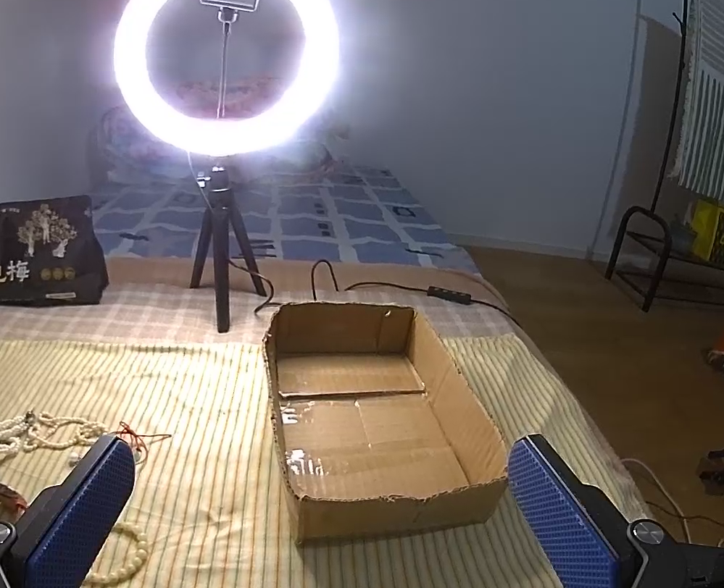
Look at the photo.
<question>Relative to the camera, is the bare cardboard box at column 459, row 389 nearer than pixel column 576, row 101? Return a boolean.</question>
<answer>True</answer>
<question>quick check: pixel column 489, row 242 or pixel column 393, row 447 closer to cam?</question>
<answer>Pixel column 393, row 447.</answer>
<question>What's the distance between the bare cardboard box at column 459, row 389 and pixel column 611, row 7?</question>
<answer>Approximately 2146 mm.</answer>
